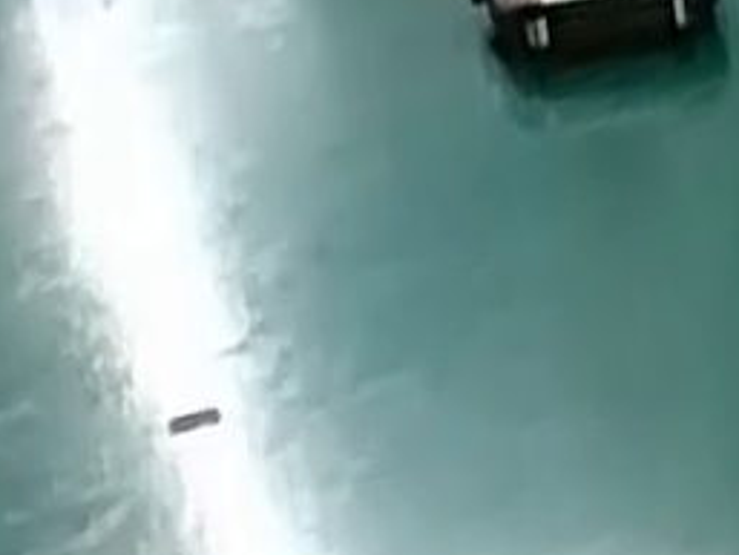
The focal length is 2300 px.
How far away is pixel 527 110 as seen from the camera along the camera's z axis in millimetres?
360

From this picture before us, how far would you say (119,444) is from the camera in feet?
0.956

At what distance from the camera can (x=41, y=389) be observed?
306 millimetres

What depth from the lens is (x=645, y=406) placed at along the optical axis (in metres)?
0.768

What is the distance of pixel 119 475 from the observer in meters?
0.287

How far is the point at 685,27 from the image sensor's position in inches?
14.17

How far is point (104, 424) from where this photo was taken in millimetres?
296
